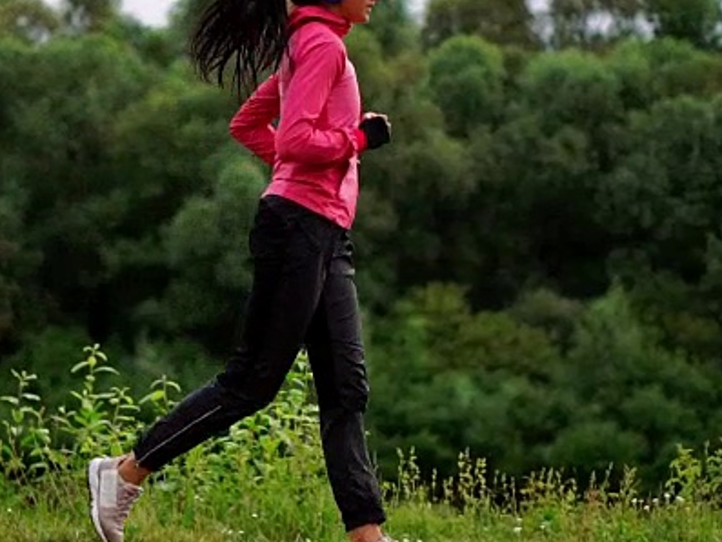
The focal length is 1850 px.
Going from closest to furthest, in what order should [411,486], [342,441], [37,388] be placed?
[342,441] < [411,486] < [37,388]

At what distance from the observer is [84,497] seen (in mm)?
7150

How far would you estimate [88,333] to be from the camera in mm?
36097

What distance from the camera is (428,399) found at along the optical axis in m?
33.1

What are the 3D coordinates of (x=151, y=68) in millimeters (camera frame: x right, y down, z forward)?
(-4450, -4315, 39256)

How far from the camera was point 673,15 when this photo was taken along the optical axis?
141ft

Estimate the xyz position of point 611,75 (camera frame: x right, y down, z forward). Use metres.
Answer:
(5.27, -4.10, 38.98)

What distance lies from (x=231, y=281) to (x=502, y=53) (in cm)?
1050

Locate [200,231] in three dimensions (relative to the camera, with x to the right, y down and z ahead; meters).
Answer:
(-3.00, -0.73, 34.62)

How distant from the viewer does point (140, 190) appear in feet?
122

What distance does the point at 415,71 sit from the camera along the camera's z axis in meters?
38.6

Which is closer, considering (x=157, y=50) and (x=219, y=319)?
(x=219, y=319)

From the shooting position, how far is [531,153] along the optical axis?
38.3 metres

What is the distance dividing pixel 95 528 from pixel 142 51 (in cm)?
3609

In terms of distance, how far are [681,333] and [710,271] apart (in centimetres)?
143

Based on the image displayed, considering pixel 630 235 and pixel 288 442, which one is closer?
pixel 288 442

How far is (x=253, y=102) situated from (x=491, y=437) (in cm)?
2688

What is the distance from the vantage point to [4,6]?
41.2 meters

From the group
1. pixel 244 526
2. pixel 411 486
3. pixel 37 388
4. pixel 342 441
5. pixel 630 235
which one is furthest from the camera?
pixel 630 235

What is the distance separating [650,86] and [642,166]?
264cm

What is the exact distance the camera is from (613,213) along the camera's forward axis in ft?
123

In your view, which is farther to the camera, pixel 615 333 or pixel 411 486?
pixel 615 333

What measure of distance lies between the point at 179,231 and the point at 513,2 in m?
12.5
